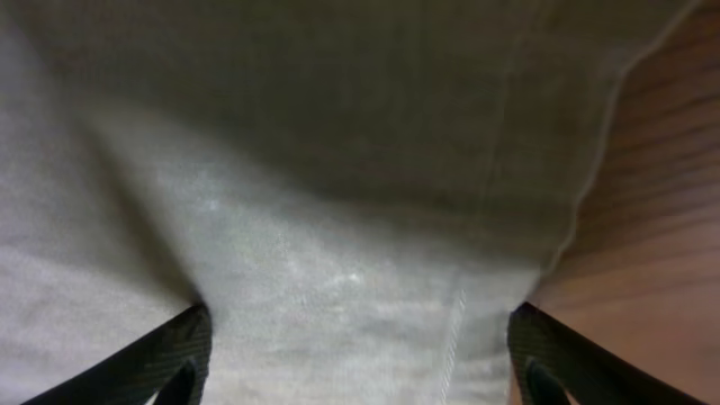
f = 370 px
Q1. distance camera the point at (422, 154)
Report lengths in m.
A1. 0.072 meters.

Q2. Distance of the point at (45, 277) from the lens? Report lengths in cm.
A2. 9.1 centimeters.

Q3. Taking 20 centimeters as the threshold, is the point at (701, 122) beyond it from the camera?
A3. No.

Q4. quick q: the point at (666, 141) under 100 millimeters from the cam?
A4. Yes.

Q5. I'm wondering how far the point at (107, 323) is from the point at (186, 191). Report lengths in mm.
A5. 55 millimeters.

